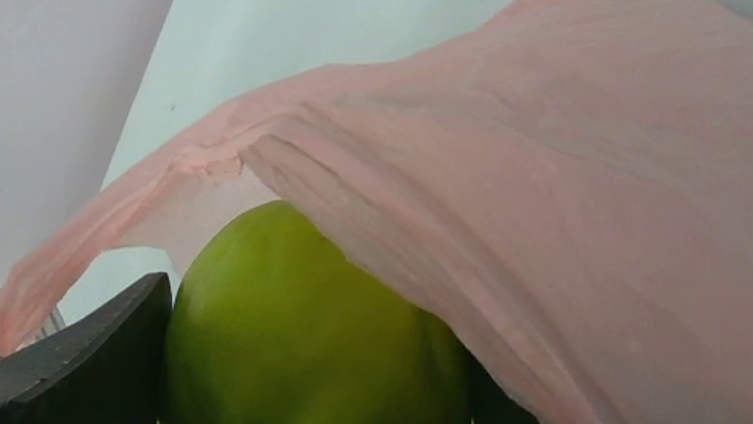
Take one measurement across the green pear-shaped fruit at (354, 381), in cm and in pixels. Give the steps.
True size ≈ 6.4 cm
Endpoints: (169, 326), (468, 415)
Size in pixels = √((468 − 169)² + (415 − 326)²) = 312 px
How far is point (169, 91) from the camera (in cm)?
69.7
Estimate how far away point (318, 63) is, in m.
0.507
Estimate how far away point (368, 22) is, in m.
0.474
